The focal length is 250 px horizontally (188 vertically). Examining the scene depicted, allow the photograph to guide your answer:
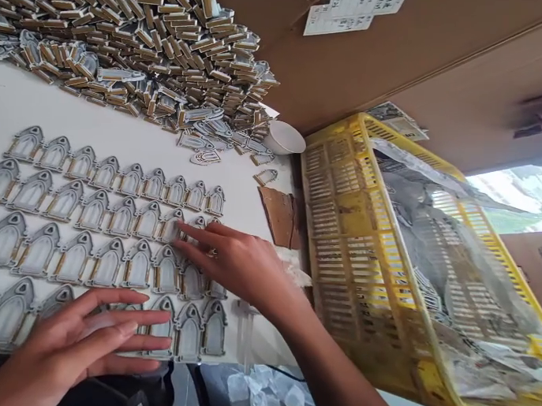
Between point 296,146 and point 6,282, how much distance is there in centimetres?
62.0

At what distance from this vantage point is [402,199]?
916mm

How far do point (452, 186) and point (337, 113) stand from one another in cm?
33.3

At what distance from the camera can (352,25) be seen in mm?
428

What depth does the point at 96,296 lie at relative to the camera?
20.4 cm

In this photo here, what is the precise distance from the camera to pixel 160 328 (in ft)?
0.94

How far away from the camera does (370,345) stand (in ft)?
1.44

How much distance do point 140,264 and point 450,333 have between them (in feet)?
1.20

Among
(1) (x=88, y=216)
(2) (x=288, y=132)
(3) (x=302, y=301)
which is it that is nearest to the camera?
(1) (x=88, y=216)

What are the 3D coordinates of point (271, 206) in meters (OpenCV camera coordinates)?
(-0.001, 0.008, 0.543)

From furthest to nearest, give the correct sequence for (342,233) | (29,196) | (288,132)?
(288,132), (342,233), (29,196)

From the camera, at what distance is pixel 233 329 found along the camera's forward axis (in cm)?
36.7

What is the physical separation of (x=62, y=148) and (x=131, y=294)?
0.852 ft

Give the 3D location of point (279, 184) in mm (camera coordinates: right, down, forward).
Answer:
(15, -57, 608)

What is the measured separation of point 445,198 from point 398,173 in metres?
0.12

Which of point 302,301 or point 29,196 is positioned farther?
point 302,301

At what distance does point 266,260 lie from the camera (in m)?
0.32

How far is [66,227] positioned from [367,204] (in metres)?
0.47

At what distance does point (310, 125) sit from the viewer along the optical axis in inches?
26.62

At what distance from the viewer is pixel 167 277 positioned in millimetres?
314

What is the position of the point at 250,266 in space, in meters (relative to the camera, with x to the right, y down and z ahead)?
(-0.024, 0.093, 0.300)

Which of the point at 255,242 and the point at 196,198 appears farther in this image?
the point at 196,198
